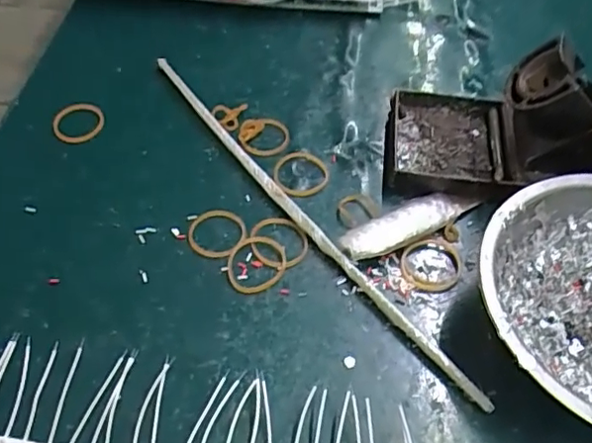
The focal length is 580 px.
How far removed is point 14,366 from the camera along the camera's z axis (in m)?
0.254

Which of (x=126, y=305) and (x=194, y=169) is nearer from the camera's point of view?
(x=126, y=305)

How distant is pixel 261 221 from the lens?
0.982ft

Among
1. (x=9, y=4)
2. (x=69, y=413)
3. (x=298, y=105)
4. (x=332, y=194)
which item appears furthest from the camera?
(x=9, y=4)

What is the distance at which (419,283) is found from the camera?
0.281 meters

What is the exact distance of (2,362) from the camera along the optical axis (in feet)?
0.832

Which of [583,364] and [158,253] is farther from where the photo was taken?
[158,253]

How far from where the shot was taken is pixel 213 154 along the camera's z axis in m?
0.329

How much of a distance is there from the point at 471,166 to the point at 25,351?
243 millimetres

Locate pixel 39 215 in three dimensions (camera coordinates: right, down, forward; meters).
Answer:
(-0.136, -0.003, 0.306)

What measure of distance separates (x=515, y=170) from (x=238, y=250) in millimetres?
151

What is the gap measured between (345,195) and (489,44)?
16.5 cm

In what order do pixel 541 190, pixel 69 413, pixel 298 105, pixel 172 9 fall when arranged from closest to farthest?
pixel 69 413 → pixel 541 190 → pixel 298 105 → pixel 172 9

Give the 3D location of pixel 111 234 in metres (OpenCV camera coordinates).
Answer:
(-0.095, 0.007, 0.297)

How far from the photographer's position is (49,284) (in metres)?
0.280

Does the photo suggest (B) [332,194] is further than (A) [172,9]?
No

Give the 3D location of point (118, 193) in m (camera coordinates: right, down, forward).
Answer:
(-0.097, -0.015, 0.314)

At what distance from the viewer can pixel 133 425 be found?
0.236 m

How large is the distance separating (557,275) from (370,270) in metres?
0.089

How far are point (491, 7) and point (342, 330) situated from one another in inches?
11.03

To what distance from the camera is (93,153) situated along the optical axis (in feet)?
1.103

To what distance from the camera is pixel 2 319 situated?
266 millimetres

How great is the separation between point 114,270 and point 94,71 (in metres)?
0.148
